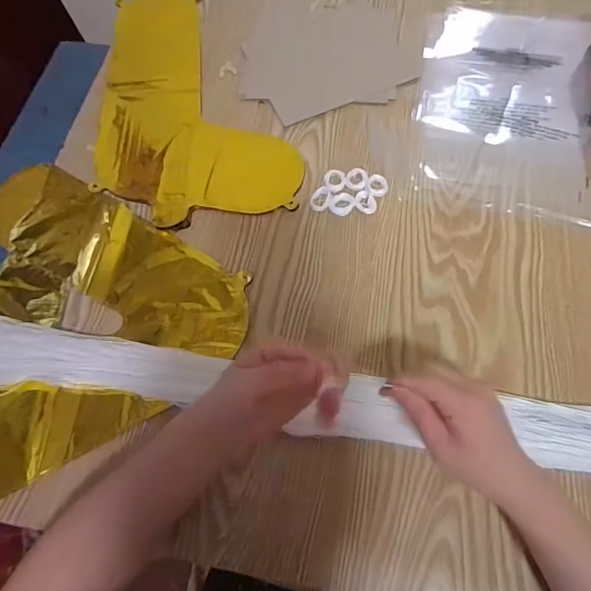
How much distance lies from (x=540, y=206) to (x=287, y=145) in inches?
11.80

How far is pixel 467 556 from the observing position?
349 mm

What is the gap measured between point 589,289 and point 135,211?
0.494 m

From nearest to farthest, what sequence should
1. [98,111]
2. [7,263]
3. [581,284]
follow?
[581,284] → [7,263] → [98,111]

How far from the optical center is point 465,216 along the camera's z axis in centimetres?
46.0

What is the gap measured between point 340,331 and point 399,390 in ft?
0.402

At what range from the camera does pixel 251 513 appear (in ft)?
1.237

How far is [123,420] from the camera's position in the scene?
0.414 m

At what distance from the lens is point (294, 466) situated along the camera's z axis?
38.6 cm

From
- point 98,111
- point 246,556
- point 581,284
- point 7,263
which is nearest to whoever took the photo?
point 246,556

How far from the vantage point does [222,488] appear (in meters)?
0.381

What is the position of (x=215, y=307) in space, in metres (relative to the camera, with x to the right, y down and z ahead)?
(-0.081, 0.012, 0.445)

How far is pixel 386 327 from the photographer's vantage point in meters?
0.424

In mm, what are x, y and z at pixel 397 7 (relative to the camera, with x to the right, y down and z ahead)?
(146, -413, 591)

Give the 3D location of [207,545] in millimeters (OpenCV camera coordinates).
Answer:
(-72, 207, 369)

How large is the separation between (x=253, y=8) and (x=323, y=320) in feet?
1.596

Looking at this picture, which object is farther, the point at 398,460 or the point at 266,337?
the point at 266,337

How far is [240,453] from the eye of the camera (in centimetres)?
38.6

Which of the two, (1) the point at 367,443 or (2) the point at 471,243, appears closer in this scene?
(1) the point at 367,443

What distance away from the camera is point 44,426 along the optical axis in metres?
0.411

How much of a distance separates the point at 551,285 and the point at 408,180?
189mm

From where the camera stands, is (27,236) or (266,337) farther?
(27,236)
